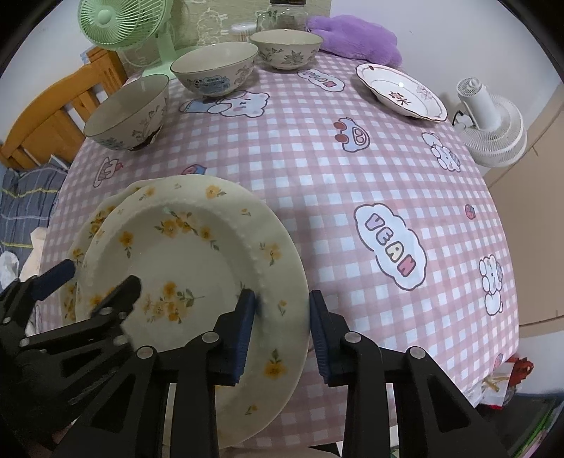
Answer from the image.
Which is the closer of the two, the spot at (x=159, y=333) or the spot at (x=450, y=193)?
spot at (x=159, y=333)

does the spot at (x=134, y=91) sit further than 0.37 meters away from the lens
no

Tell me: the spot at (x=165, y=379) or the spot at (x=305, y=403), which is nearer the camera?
spot at (x=165, y=379)

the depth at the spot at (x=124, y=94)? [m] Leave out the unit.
0.192

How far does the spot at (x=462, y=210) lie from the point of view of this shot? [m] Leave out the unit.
0.207

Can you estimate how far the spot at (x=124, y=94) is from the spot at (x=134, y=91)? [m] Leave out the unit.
0.016

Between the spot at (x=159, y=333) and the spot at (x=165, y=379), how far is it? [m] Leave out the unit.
0.084

